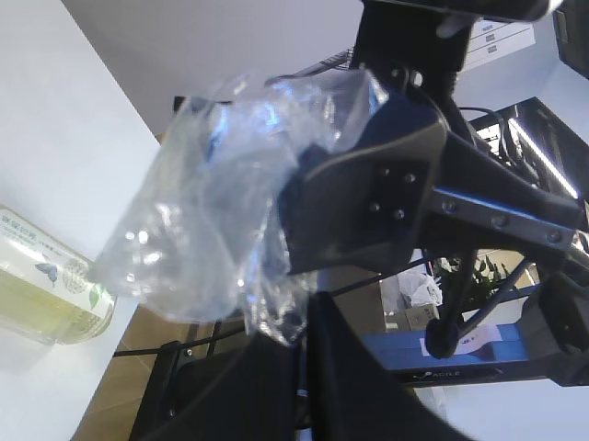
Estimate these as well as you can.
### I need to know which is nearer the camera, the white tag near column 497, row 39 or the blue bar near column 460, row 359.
blue bar

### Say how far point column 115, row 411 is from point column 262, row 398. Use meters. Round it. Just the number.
1.45

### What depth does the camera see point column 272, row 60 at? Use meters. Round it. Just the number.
1.09

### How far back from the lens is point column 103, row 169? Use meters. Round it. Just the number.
0.53

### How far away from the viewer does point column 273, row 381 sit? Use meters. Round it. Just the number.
0.08

